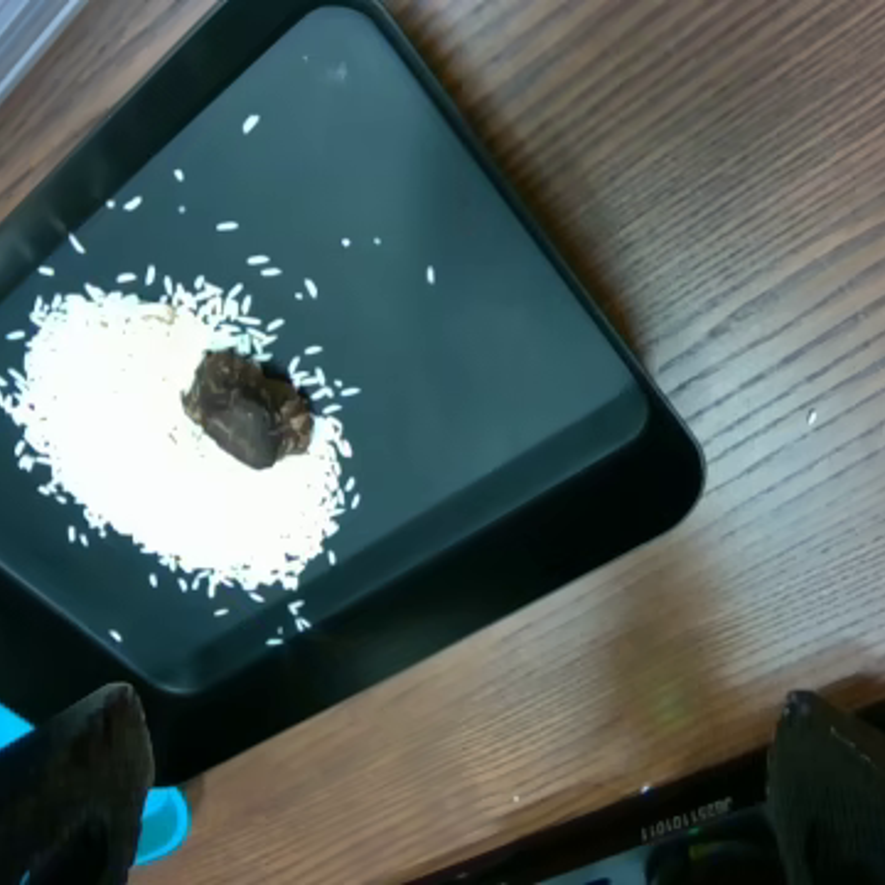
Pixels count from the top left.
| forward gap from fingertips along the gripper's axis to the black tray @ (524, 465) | 18.4 cm. |
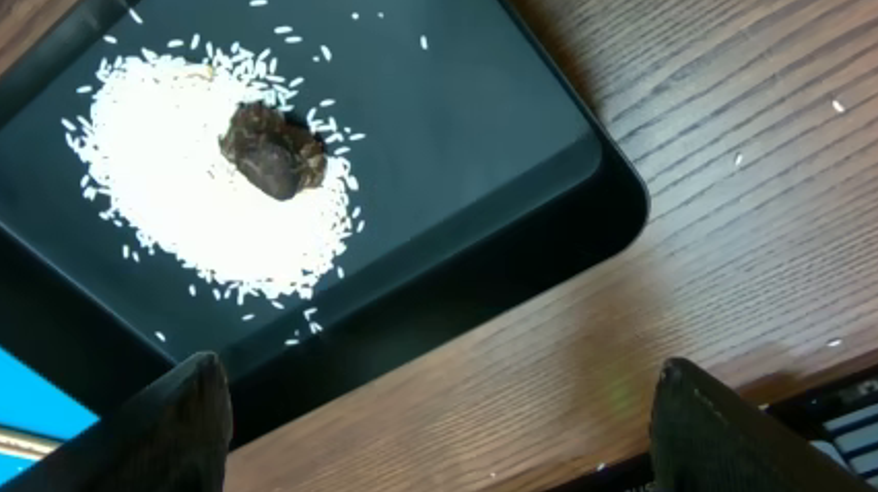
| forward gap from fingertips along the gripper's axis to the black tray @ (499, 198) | 18.3 cm. |
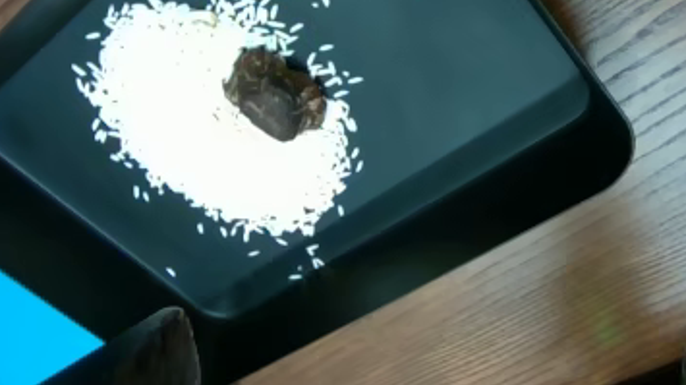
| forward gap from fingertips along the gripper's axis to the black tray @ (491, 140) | 18.4 cm. |
